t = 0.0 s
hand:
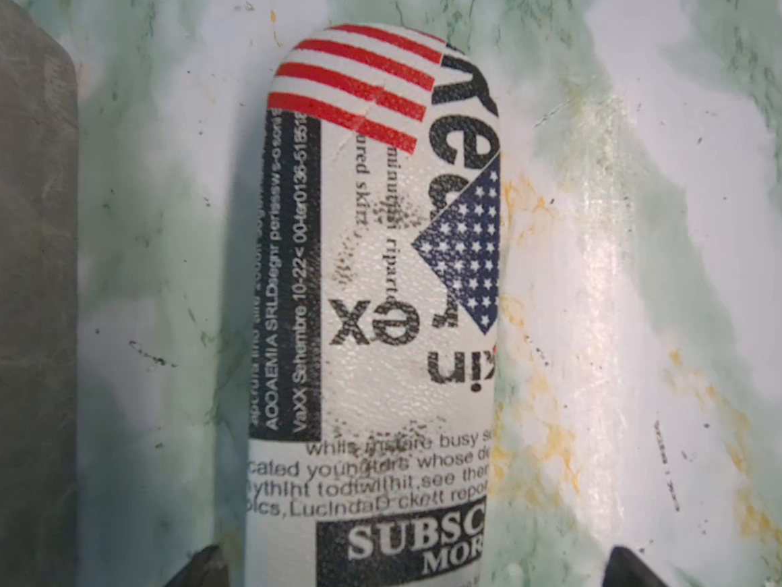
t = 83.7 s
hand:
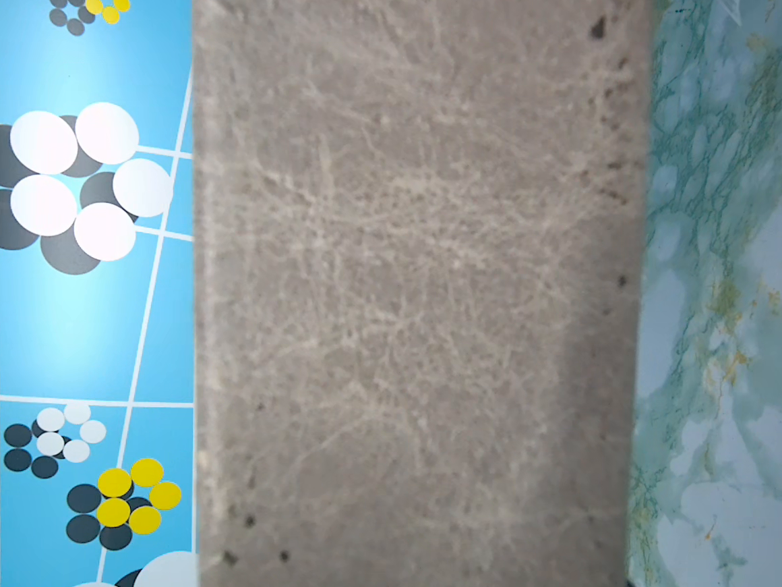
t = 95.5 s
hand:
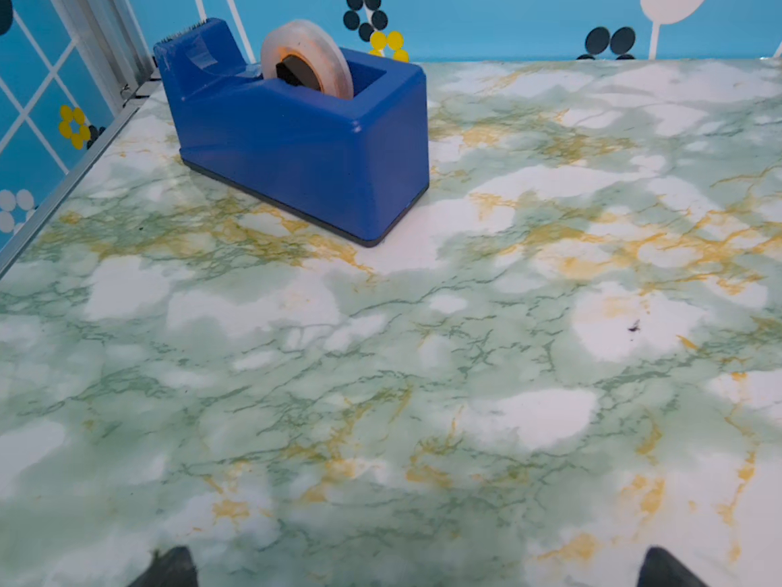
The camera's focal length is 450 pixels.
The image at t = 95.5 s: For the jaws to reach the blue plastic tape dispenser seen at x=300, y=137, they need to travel 2 inches to the left, 2 inches up and 7 inches forward.
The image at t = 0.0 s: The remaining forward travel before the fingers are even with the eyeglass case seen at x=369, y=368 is 1 inch.
